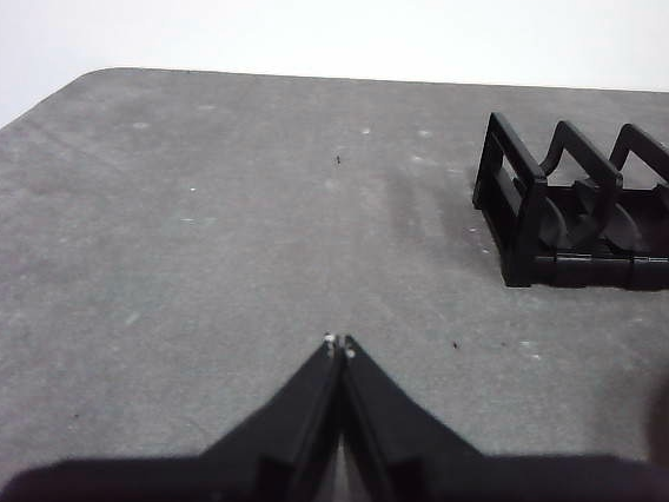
Input: what depth is the surface at x=259, y=37 at
[1] 724 millimeters
[2] 1259 millimeters
Output: 1
Input: which of the surface at x=77, y=68 and the surface at x=298, y=163 does the camera see from farther away
[1] the surface at x=77, y=68
[2] the surface at x=298, y=163
Output: 1
Input: closest to cam between the surface at x=396, y=365 and the surface at x=20, y=438?
[1] the surface at x=20, y=438
[2] the surface at x=396, y=365
Output: 1
Input: Could you tell me how far apart the surface at x=656, y=277 and the surface at x=396, y=365 really are?
[1] 47 millimeters
[2] 23 millimeters
[3] 96 millimeters
[4] 196 millimeters
Output: 4
